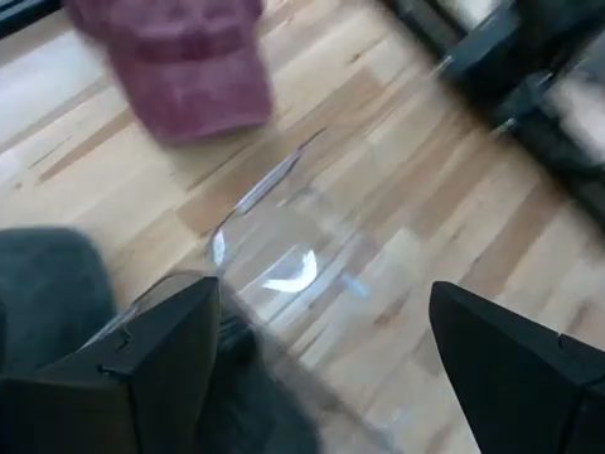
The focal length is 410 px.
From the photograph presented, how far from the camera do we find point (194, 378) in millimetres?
86

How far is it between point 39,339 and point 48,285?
4.1 cm

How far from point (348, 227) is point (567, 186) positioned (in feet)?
1.11

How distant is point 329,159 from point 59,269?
0.29 m

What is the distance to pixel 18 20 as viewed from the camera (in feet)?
1.32

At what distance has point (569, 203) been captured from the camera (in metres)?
0.55

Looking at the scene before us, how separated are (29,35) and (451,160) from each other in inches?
19.12

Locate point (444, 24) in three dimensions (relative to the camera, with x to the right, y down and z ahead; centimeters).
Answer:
(19.2, -27.3, 55.1)

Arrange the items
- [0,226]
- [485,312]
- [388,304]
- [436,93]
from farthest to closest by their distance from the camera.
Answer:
[436,93], [388,304], [0,226], [485,312]

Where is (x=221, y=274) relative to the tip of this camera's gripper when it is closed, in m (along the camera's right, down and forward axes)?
(-0.088, 0.026, 0.285)

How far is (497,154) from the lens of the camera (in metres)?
0.54

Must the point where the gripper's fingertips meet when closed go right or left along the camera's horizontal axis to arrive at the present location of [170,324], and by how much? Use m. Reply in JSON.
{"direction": "left", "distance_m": 0.034}

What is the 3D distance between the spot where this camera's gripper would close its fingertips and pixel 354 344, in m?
0.32

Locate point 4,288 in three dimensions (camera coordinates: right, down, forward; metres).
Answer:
(-0.224, 0.046, 0.301)

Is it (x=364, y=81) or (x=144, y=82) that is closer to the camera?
(x=144, y=82)

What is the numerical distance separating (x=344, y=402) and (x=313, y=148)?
268mm

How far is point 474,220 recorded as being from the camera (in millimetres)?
497

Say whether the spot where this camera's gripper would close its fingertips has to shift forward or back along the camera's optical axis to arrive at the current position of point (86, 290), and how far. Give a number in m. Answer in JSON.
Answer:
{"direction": "forward", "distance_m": 0.210}

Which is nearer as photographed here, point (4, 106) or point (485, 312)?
point (485, 312)

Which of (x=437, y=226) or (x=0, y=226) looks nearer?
(x=0, y=226)

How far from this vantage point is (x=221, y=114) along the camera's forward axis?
39.3cm

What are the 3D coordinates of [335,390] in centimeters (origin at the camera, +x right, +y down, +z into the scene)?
(3.3, 15.9, 39.5)

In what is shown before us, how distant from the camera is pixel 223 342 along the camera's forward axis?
10.75 inches

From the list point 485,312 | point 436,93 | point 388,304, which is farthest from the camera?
point 436,93

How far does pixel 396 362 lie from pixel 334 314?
0.268 ft

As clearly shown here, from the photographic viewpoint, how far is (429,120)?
518 millimetres

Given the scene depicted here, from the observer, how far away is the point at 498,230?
1.652ft
